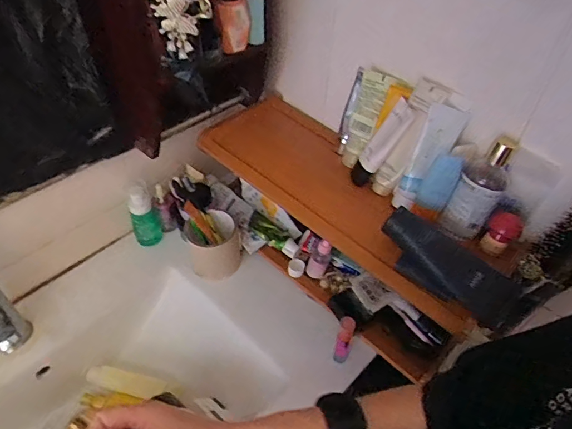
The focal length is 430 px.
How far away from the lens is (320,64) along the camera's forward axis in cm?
72.9

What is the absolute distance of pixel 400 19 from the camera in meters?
0.55

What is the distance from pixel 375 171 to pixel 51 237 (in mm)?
525

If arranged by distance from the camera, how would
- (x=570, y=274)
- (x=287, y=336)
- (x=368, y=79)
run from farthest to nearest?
(x=287, y=336), (x=368, y=79), (x=570, y=274)

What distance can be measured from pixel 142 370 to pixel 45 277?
21.9 centimetres

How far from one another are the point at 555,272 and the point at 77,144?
2.077 ft

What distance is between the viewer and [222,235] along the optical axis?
2.373 feet

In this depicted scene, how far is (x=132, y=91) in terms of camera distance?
22.79 inches

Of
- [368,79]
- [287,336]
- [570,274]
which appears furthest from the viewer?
[287,336]

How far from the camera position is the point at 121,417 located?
0.34 meters

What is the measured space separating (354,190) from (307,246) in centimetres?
14.2

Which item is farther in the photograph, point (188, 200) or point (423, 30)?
point (188, 200)

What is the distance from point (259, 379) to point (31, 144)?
1.496 ft

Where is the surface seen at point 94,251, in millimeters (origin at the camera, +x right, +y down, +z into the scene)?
(-325, 63, 732)

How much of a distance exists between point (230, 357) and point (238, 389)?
5.0 cm

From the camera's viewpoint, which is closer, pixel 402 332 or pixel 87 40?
pixel 87 40

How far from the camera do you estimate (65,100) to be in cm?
55.1

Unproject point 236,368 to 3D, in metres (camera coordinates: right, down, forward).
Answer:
(-0.078, 0.242, 0.676)

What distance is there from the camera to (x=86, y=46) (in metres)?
0.53

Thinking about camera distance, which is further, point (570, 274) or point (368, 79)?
point (368, 79)

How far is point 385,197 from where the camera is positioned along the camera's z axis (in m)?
0.62

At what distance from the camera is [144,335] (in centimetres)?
72.3

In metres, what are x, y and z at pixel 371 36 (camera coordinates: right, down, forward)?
(0.124, -0.258, 0.623)
